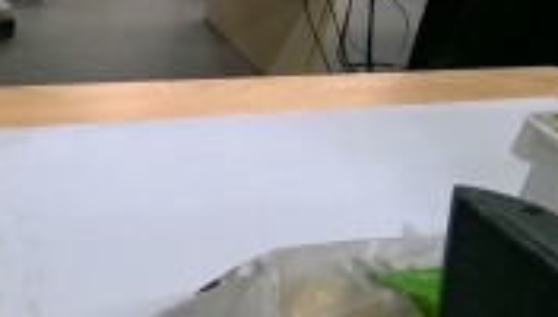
Query: Is the point at (353, 11) out past 450 cm from the camera?
[A] Yes
[B] No
Result: B
Query: Depth estimate for the point at (64, 52), please.
[A] 102.2 cm
[B] 56.5 cm
[C] 184.7 cm
[D] 333.9 cm
Result: C
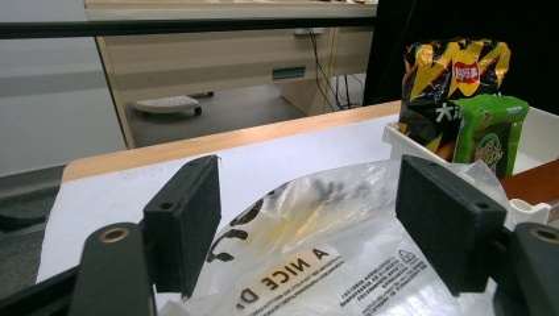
Query: Is the point at (293, 107) out past 90 cm from the camera?
[A] Yes
[B] No
Result: A
Query: Depth estimate for the bag at pixel (369, 277), please.
[A] 28.1 cm
[B] 13.9 cm
Result: A
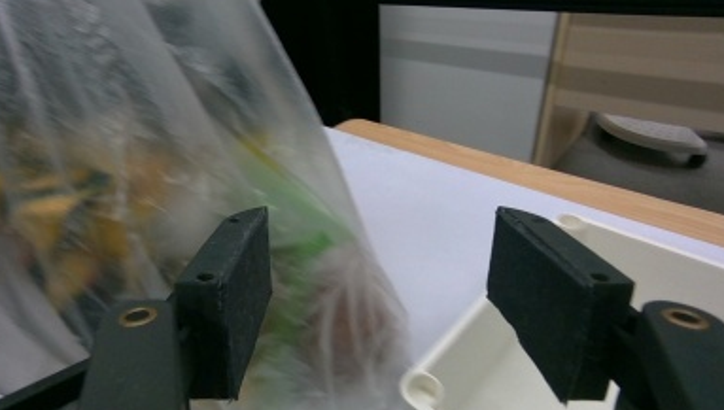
Query: Is the point at (568, 161) out past 350 cm from the camera?
[A] No
[B] Yes
Result: A
Query: Depth estimate for the point at (715, 140), please.
[A] 81.1 cm
[B] 168.6 cm
Result: B
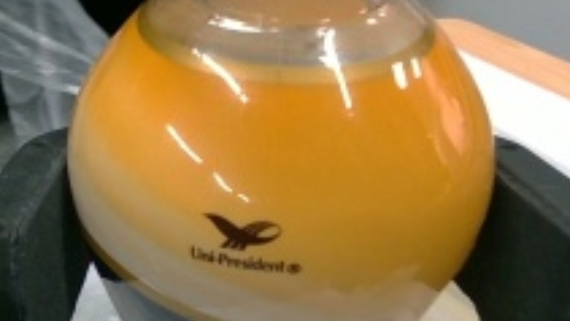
Query: Is the point at (252, 260) out past 10 cm from the camera?
[A] Yes
[B] No
Result: B
Query: Depth estimate for the orange juice bottle at pixel (279, 157), please.
[A] 13.2 cm
[B] 6.6 cm
Result: B
